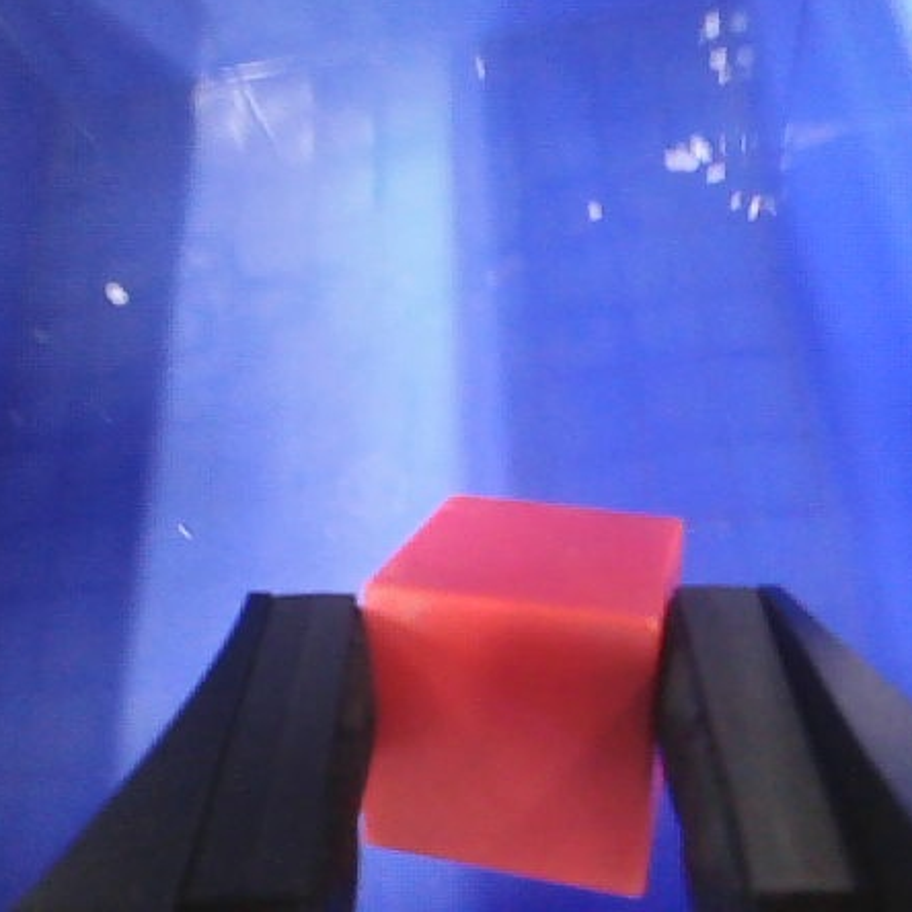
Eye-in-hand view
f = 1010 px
how wide the red block at pixel (516, 615) is? Roughly is fine.
30 millimeters
From the camera, how far is the red block at pixel (516, 615)? Roughly is fine.
104 millimeters
What's the span of the red block at pixel (516, 615) along its longest direction? Roughly is fine.
45 millimeters
